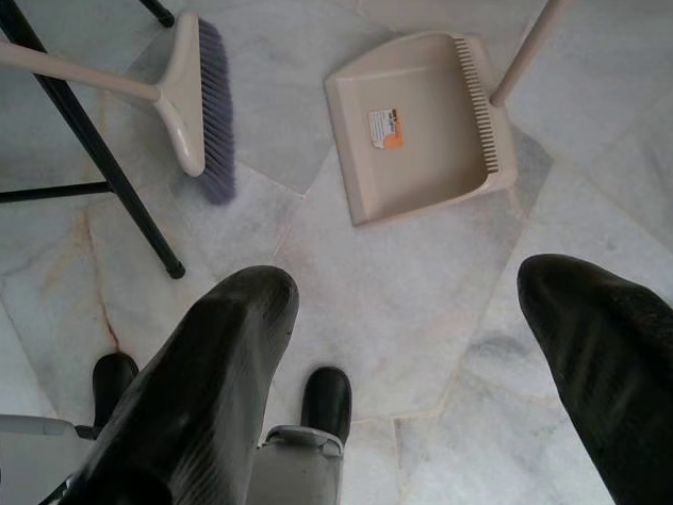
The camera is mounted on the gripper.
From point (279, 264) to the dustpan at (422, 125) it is 31.1 centimetres.
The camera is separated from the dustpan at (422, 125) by 67.0 centimetres.
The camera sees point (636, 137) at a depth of 68.2 centimetres.
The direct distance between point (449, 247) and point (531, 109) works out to 26.1 centimetres.
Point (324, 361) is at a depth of 65.2 centimetres.
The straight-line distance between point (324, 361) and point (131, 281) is 32.5 centimetres.
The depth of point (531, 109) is 68.3 centimetres.
